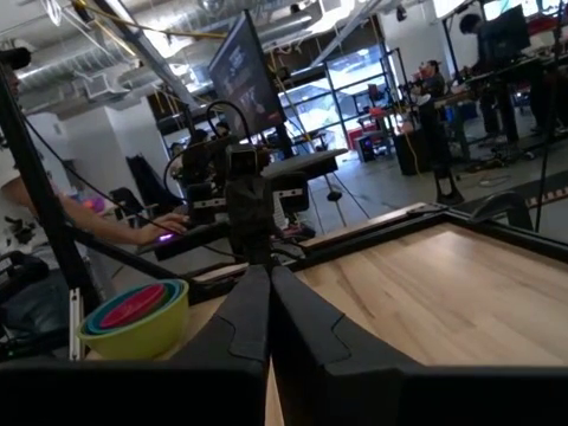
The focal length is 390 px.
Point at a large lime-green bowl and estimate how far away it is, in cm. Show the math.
Pixel: (141, 341)
Opposite edges: (94, 350), (187, 312)
Size in the image = √((187 - 94)² + (350 - 312)²) = 100 px
True size ≈ 14.5 cm
Distance = focal length × true size / size in the image = 390 × 14.5 / 100 = 56.5 cm
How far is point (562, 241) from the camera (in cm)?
49.9
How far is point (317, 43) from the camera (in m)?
5.489
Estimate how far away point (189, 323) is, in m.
0.693
